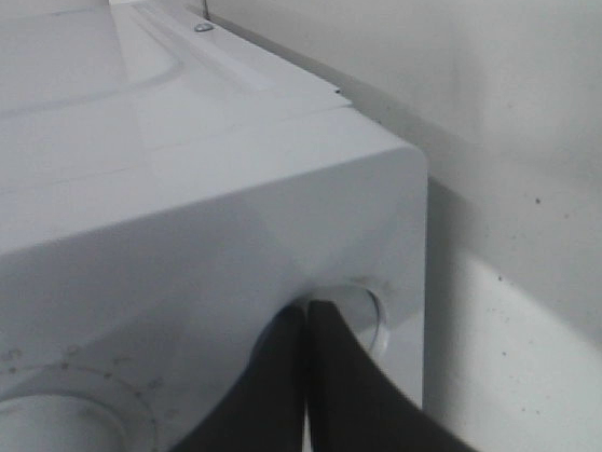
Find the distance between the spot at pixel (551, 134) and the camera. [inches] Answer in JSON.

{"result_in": 4.2}

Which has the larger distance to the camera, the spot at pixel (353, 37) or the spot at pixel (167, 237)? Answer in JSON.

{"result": "spot at pixel (353, 37)"}

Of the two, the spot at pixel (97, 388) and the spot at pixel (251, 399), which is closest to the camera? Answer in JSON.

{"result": "spot at pixel (251, 399)"}

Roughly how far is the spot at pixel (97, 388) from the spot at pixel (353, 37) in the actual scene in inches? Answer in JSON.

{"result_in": 4.9}

